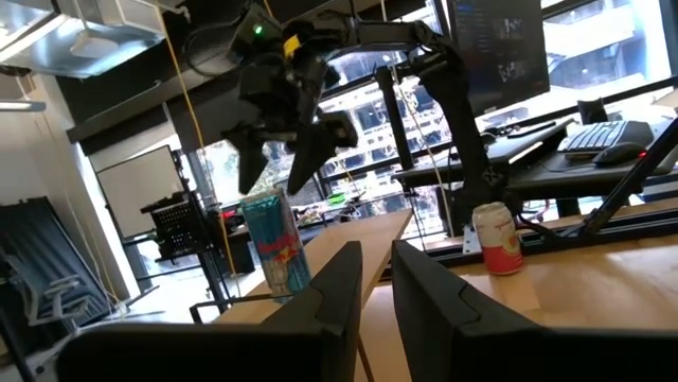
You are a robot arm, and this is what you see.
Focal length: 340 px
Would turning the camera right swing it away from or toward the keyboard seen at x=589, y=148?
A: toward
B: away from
A
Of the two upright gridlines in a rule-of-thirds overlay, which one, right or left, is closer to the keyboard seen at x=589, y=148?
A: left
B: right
B
